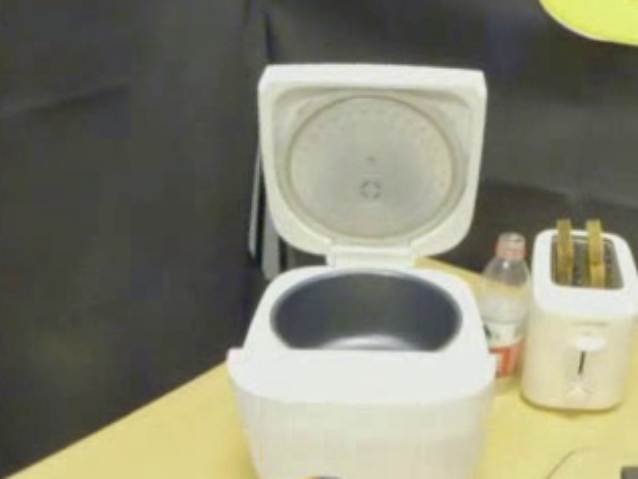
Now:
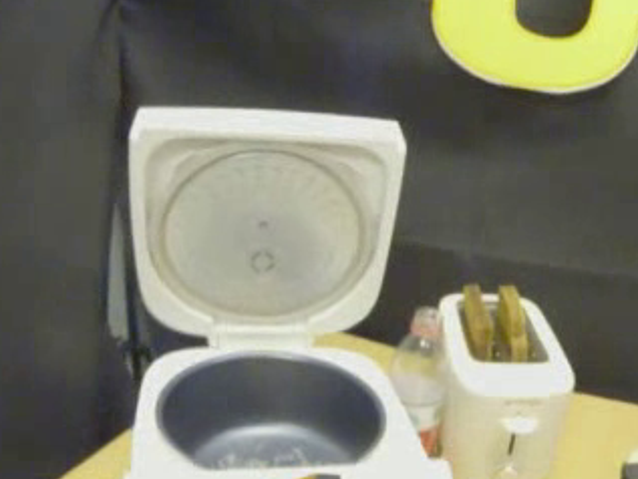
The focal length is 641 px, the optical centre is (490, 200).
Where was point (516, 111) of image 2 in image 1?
[617, 65]
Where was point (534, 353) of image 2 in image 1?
[611, 280]
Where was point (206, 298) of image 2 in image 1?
[324, 223]
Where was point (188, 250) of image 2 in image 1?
[309, 182]
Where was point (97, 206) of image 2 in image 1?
[250, 157]
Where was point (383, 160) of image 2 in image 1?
[468, 102]
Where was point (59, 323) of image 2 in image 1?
[212, 258]
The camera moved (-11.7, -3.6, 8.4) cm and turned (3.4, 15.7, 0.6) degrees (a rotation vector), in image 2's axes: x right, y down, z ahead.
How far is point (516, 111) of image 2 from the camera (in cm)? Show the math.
Same point in image 1: (617, 65)
Lens distortion: too large to triangulate
Estimated depth: about 93.9 cm
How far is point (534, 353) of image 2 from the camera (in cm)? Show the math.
Same point in image 1: (611, 280)
Lens distortion: too large to triangulate
Estimated depth: about 73.2 cm
